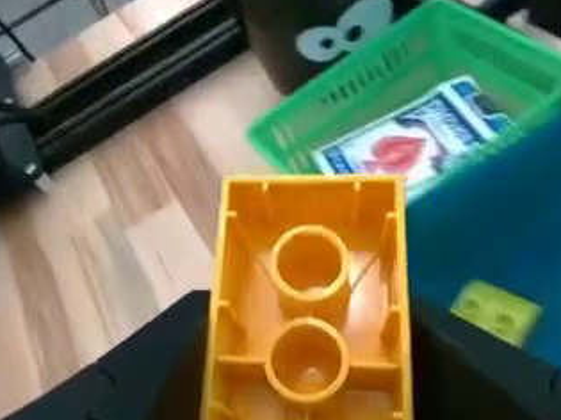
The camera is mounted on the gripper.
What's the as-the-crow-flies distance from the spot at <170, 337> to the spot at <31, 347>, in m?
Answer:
About 0.326 m.
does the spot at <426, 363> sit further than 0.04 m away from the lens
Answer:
Yes.
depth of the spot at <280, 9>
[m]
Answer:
About 0.355 m.
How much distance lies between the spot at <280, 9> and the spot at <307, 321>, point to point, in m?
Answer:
About 0.300 m.
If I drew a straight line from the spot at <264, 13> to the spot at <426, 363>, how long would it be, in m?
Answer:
About 0.306 m.
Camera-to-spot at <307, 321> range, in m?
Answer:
About 0.089 m.
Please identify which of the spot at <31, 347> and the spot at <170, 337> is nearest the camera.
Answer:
The spot at <170, 337>.
